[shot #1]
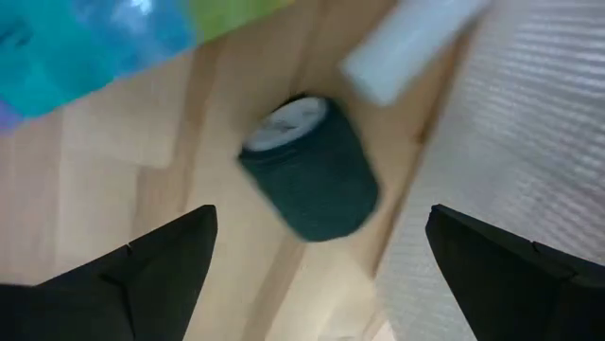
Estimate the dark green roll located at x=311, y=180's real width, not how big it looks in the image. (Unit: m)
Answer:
0.063 metres
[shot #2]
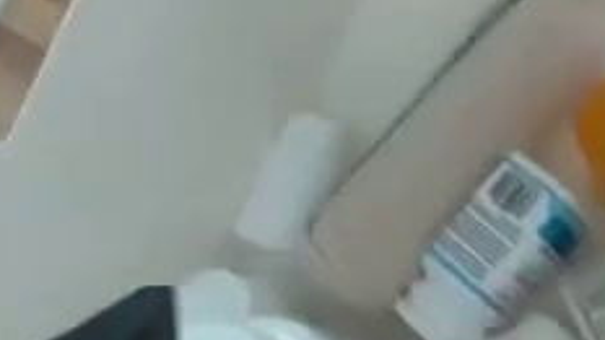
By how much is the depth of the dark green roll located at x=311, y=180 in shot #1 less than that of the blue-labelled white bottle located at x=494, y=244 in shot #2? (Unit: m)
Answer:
0.218 metres
